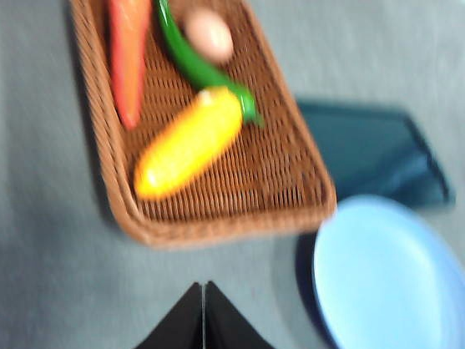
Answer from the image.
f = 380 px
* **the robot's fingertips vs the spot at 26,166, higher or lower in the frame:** lower
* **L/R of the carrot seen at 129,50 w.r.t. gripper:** left
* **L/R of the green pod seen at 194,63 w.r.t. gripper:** left
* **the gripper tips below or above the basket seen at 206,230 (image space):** below
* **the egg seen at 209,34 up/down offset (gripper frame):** up 9 cm
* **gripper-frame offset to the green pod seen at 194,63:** left 1 cm; up 7 cm; forward 30 cm
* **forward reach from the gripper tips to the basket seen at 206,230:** 14 cm
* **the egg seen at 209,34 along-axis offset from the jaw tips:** 33 cm
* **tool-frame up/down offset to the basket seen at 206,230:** down 4 cm
